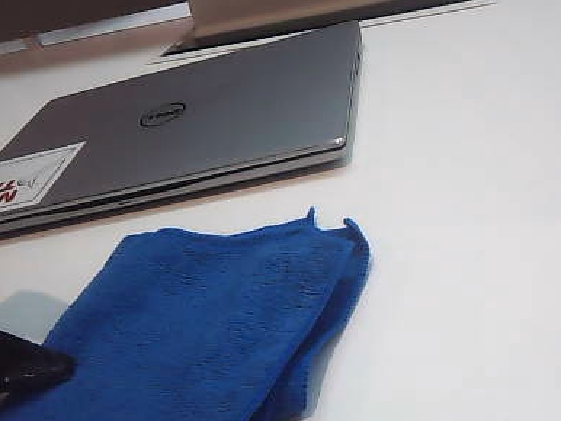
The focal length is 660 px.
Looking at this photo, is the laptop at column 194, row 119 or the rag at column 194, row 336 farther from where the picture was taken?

the laptop

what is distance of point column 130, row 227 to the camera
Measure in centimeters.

45.3 cm

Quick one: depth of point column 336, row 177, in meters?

0.424 m

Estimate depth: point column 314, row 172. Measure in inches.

17.3 in

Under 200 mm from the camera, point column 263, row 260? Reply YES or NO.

NO

